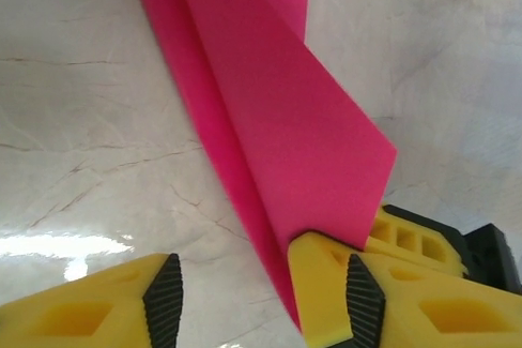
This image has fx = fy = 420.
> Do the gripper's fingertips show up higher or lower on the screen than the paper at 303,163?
Lower
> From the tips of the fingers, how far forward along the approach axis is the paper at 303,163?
5.0 cm
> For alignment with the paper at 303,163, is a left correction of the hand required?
No
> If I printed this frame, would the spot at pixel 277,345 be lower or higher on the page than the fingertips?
Lower
